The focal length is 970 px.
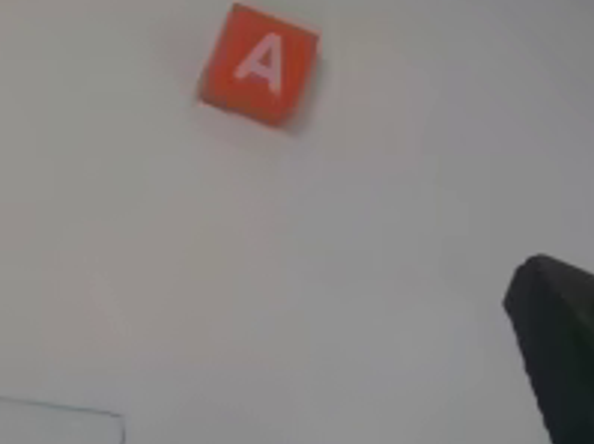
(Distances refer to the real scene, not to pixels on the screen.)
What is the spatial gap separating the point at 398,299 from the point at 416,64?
0.264 feet

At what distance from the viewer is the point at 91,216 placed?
0.316 m

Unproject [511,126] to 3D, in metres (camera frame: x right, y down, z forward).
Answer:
(0.070, -0.031, 0.359)

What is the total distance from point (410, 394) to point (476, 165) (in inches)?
3.20

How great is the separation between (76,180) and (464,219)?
0.433ft

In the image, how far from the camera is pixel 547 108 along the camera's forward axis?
363 millimetres

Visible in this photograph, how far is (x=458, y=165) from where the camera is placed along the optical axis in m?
0.352

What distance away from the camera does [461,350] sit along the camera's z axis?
0.344 metres

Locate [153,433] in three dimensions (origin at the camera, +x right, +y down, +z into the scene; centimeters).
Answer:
(-4.6, 6.9, 31.2)

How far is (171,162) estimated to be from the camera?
326mm

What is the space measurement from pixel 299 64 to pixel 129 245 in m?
0.080

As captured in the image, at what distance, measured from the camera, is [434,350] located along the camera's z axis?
0.341 meters

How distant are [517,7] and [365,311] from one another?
11.8 cm

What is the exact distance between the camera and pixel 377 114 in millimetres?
347

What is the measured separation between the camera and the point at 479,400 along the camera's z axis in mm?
343

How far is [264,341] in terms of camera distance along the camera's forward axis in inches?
12.84

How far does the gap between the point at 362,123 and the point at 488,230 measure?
5.6cm

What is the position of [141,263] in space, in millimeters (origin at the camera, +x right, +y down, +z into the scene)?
(-51, 14, 318)
